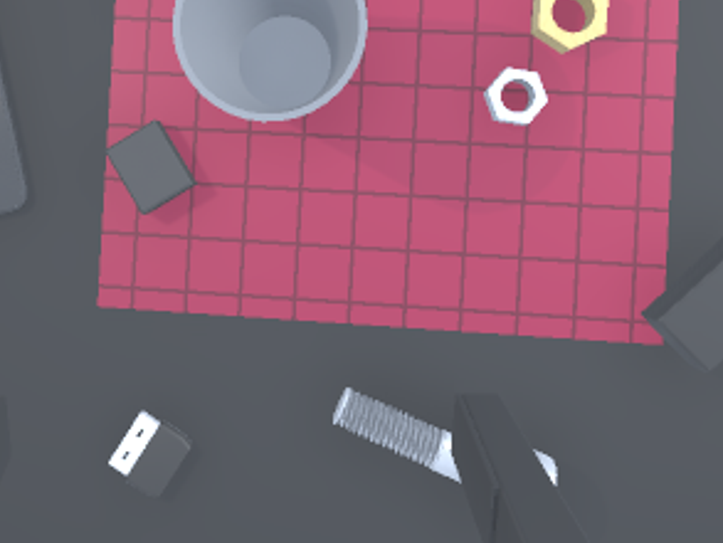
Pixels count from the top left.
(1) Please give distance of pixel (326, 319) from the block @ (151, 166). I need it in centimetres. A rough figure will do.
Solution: 12
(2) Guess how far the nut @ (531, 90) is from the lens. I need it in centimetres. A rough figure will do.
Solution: 44
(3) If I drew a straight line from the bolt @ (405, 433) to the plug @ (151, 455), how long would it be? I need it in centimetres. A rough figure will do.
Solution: 13
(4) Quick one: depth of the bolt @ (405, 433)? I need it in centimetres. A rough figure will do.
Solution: 44
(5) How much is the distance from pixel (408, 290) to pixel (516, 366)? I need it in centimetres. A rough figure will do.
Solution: 7
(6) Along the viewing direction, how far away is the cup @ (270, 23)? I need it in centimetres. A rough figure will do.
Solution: 44
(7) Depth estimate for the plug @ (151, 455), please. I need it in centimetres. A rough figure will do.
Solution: 45
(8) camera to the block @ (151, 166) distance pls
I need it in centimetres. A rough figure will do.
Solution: 43
